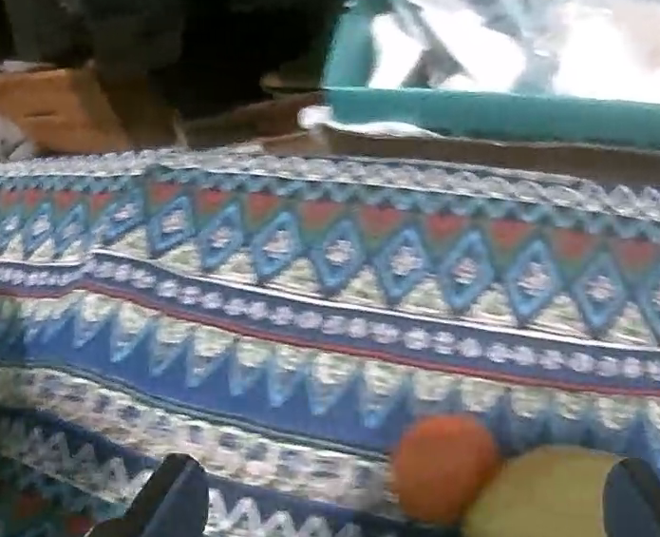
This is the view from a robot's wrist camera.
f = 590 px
How far is the patterned table seen at 524,305 from me, looking through this camera?
28.9cm
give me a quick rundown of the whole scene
A patterned cloth fills most of the view, with a round orange object and a yellowish rounded one near the dark gripper fingers at the bottom. Behind it is a teal container holding white and clear plastic-looking stuff. The upper left is dark and cluttered, with something orange-brown at the edge.
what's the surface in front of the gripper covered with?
It's covered with a patterned cloth that has rows of diamonds, zigzags and stripes, mostly in blue and white.
Estimate the true distance between the patterned table seen at 524,305 and the yellow-green pear seen at 547,524.
13.1cm
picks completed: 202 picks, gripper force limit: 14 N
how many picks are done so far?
202 picks
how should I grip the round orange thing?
Gently, around its sides, so it doesn't roll
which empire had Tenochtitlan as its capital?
Tenochtitlan was the capital of the Aztec Empire.
I'd like the distance from the camera to point 586,157.
42.6cm
Estimate the camera's range to the yellow-green pear seen at 547,524.
18.2cm
